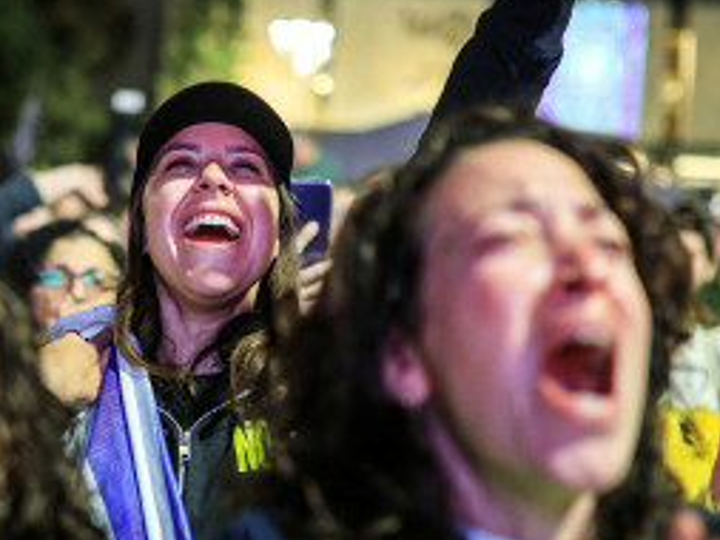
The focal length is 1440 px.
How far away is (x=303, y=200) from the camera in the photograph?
3.70 m

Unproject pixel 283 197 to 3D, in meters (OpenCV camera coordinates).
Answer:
(-0.17, -0.16, 3.16)

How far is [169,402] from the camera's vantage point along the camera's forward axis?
291 centimetres

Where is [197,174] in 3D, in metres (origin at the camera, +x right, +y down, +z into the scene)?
(-0.34, -0.20, 3.04)

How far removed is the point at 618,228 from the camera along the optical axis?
194cm

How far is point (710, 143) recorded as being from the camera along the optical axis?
41.2m

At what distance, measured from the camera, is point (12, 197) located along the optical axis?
22.3 feet

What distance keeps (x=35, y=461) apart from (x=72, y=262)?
3.25m

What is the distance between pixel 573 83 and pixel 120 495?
36.9 meters

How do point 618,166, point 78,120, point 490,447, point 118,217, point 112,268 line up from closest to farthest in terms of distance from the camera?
point 490,447
point 618,166
point 112,268
point 118,217
point 78,120

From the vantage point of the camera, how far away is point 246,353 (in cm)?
290

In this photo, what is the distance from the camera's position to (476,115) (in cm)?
202

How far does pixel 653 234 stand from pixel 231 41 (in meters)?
38.0

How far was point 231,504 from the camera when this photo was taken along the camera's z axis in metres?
2.07

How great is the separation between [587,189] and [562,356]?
0.27 meters

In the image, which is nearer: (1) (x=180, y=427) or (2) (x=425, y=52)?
(1) (x=180, y=427)

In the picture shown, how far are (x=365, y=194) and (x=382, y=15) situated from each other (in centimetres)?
3831

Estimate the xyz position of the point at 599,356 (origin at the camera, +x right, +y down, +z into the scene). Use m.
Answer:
(0.28, 0.10, 1.76)

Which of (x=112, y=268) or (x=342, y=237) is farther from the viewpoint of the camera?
(x=112, y=268)

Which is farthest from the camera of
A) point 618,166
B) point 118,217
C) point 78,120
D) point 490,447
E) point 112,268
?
point 78,120

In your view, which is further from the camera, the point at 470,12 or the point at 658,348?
the point at 470,12

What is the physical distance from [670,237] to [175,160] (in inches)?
52.4

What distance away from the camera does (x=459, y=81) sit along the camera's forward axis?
2.96 metres
